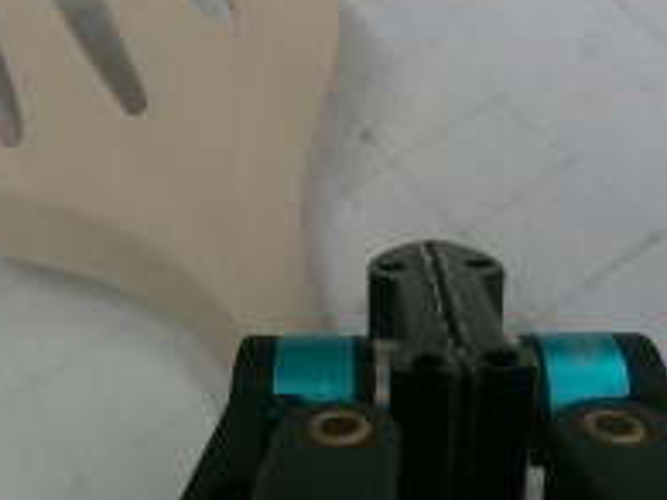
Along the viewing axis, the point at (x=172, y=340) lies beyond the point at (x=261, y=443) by 3.8 centimetres.
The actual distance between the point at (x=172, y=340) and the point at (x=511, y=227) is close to 5.5 centimetres.
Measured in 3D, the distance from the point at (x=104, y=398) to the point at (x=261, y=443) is 4.4 centimetres.
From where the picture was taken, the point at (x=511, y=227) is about 11.6 centimetres away.
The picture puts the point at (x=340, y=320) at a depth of 10.0 centimetres.
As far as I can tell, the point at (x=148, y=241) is 9.9 centimetres from the camera.
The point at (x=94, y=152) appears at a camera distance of 10.0 centimetres.
